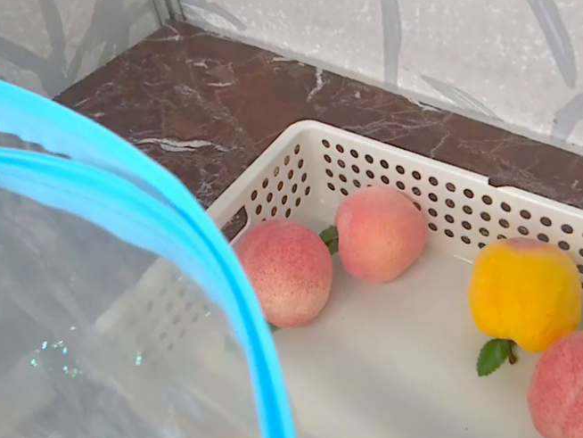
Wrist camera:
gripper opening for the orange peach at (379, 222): 7.1 cm
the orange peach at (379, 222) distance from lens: 45.5 cm
